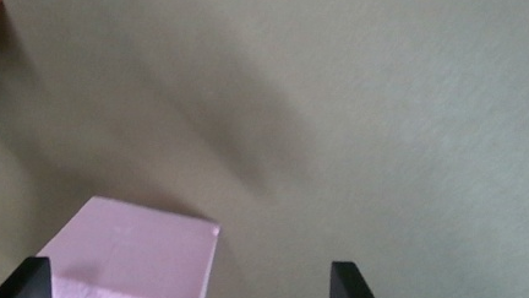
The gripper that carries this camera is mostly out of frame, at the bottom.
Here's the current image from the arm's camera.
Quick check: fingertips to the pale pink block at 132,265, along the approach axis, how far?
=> 0.6 cm
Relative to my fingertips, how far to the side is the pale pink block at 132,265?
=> left 2.2 cm
